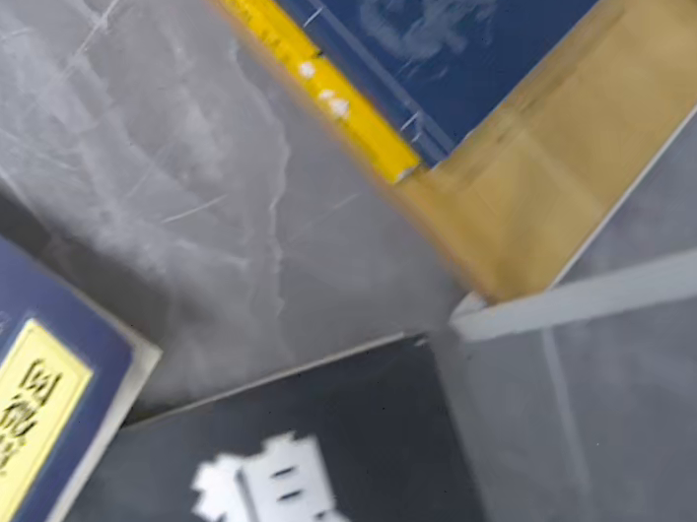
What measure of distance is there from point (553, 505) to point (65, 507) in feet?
0.64

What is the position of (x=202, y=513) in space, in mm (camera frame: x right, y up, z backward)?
(-52, -82, -236)

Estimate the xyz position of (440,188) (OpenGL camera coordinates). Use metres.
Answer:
(0.030, 0.026, -0.269)

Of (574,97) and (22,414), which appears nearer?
(22,414)

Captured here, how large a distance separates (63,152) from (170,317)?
0.08 meters

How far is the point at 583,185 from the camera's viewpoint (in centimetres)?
29.1

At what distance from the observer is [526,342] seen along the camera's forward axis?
1.050 ft

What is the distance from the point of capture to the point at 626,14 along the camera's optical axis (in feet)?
1.01

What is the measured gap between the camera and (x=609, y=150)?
297 mm

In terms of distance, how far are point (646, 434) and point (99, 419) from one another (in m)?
0.23

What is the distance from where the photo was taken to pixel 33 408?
7.96 inches

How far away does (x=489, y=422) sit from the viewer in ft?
1.00

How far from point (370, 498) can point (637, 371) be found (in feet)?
0.47

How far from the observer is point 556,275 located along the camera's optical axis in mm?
283

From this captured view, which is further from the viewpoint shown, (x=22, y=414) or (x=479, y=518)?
(x=479, y=518)

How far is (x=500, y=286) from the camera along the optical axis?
27.4cm

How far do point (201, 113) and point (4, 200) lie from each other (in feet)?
0.30

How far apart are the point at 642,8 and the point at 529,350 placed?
13.9 cm

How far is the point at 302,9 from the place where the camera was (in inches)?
9.55

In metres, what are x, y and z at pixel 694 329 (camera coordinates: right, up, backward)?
(0.142, -0.026, -0.354)
